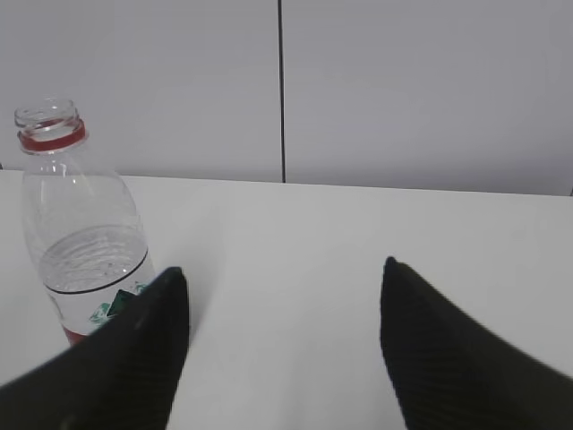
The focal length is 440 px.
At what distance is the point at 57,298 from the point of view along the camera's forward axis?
0.256 m

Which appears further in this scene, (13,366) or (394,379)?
(13,366)

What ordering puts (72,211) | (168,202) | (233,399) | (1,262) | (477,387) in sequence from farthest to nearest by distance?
(168,202)
(1,262)
(233,399)
(72,211)
(477,387)

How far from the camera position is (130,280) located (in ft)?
0.865

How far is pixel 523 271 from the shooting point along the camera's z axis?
42.9 centimetres

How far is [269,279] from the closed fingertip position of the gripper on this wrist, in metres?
0.314

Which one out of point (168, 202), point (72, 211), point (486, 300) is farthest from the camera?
point (168, 202)

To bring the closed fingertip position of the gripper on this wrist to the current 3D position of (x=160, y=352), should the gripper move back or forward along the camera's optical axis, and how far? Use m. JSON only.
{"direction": "back", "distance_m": 0.026}

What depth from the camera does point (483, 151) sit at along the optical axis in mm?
542

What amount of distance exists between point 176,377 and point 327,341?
277 millimetres

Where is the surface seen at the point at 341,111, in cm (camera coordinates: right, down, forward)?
(6.3, -10.4, 52.6)

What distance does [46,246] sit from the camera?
239 millimetres

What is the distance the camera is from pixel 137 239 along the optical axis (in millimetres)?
266

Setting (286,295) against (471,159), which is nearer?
(286,295)

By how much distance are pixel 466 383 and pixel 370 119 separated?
480mm

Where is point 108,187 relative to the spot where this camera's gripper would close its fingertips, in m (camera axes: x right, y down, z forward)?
(-0.100, -0.032, 0.127)

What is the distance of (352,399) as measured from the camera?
326 mm

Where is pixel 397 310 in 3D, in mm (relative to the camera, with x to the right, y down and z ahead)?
(26, 27, 106)

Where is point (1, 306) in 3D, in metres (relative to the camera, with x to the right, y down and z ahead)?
(-0.266, 0.100, 0.410)

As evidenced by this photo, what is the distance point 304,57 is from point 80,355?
1.503ft

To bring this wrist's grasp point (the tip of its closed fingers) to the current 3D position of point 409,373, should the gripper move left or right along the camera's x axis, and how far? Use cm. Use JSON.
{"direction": "right", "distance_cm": 2.8}

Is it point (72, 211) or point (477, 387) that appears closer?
point (477, 387)

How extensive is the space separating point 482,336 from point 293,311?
323mm

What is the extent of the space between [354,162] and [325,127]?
0.063m

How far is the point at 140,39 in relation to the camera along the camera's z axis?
0.502 m

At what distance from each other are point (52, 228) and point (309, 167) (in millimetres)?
377

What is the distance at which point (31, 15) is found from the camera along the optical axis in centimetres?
50.0
